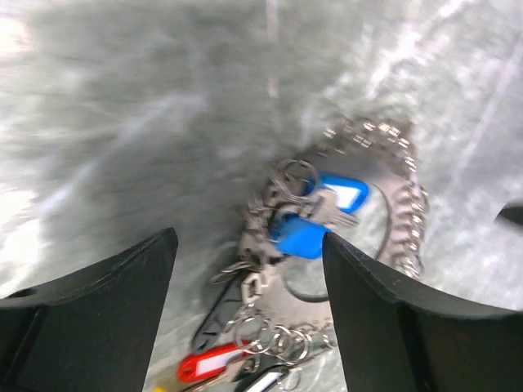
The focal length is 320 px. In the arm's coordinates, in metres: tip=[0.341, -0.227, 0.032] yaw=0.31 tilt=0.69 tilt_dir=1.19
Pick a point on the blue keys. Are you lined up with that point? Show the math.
Blue keys: at (305, 236)
Where the gripper would land, going straight down: (232, 220)
Gap right in the picture: about 0.040 m
Gap up in the picture: about -0.014 m
Picture right, in the arm's axes = (cos(yaw), sin(yaw)) = (cos(0.31), sin(0.31)) = (0.952, 0.305)
Picture up, in the arm's axes = (-sin(yaw), cos(yaw)) = (-0.305, 0.952)
Move = gap right * picture right + gap up * picture up = 0.040 * (0.952, 0.305) + (-0.014) * (-0.305, 0.952) = (0.042, -0.001) m
Goal = tip + move = (0.341, -0.227) + (0.042, -0.001) = (0.383, -0.228) m
Length of the move = sqrt(0.042^2 + (-0.001)^2) = 0.042 m
Lined up (within 0.02 m)? 0.042 >= 0.02, so no
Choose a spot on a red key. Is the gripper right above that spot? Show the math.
Red key: at (206, 364)
Where the gripper would land, going straight down: (232, 220)
Gap right in the picture: about -0.019 m
Gap up in the picture: about -0.095 m
Picture right, in the arm's axes = (cos(yaw), sin(yaw)) = (cos(0.31), sin(0.31)) = (0.952, 0.305)
Picture up, in the arm's axes = (-sin(yaw), cos(yaw)) = (-0.305, 0.952)
Move = gap right * picture right + gap up * picture up = -0.019 * (0.952, 0.305) + (-0.095) * (-0.305, 0.952) = (0.011, -0.096) m
Goal = tip + move = (0.341, -0.227) + (0.011, -0.096) = (0.352, -0.323) m
Length of the move = sqrt(0.011^2 + (-0.096)^2) = 0.097 m
Lined up (within 0.02 m)? 0.097 >= 0.02, so no
